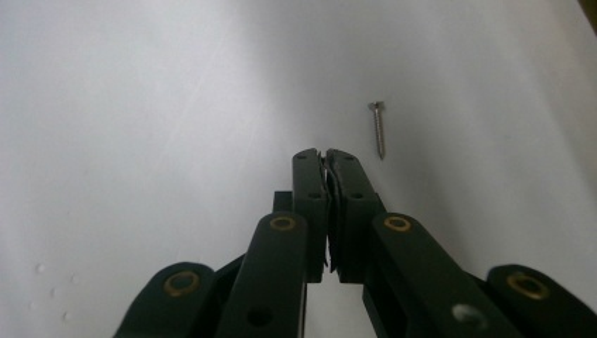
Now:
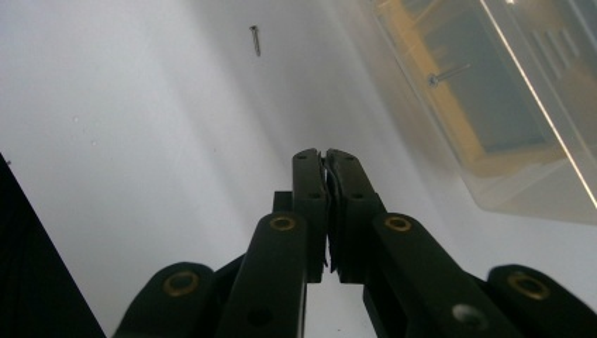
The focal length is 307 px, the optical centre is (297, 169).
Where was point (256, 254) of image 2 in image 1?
on the gripper
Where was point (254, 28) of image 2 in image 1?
[377, 106]
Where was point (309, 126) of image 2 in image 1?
hidden
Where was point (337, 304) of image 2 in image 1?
out of view
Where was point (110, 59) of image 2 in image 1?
[112, 162]
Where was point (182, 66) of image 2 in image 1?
[241, 178]
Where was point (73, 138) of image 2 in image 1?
[35, 312]
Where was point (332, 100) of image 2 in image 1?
[525, 253]
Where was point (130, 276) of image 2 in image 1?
out of view
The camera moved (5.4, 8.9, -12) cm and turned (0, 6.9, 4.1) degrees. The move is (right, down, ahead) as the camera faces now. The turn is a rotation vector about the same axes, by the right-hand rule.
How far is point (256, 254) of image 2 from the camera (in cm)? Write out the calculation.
Same point in image 1: it moves with the camera, so can't triangulate
Estimated depth ≈ 6.5 cm
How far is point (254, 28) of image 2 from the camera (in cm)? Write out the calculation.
Same point in image 1: (377, 106)
Lens distortion: small
With the camera's turn undone = (377, 106) rotated by (0, -6.9, -4.1) degrees = (334, 103)
Parallax in x = 334 - 254 = 80 px
Pixels from centre = 334 - 297 = 37 px
Depth = (focal length · move right - pixels from centre · move ahead) / parallax = (307 · 5.4 - 37 · (-12)) / 80 = (1657.8 - (-444)) / 80 = 2101.8 / 80 = 26.3 cm
